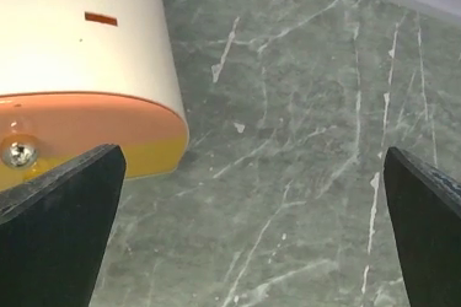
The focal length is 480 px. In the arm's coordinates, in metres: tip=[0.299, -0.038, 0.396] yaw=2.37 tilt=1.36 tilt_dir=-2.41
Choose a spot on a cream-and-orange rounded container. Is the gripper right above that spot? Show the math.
Cream-and-orange rounded container: at (15, 10)
Going straight down, the gripper lands at: (173, 289)
Error right in the picture ≈ -0.130 m
Error up in the picture ≈ 0.130 m
Picture right, in the arm's axes = (cos(yaw), sin(yaw)) = (cos(2.37), sin(2.37)) = (-0.717, 0.697)
Picture up, in the arm's axes = (-sin(yaw), cos(yaw)) = (-0.697, -0.717)
Move = error right × picture right + error up × picture up = -0.130 × (-0.717, 0.697) + 0.130 × (-0.697, -0.717) = (0.003, -0.184) m
Target = tip + move = (0.299, -0.038) + (0.003, -0.184) = (0.302, -0.222) m
Length of the move = √(0.003² + (-0.184)²) = 0.184 m
Lined up (within 0.02 m)? 0.184 ≥ 0.02, so no
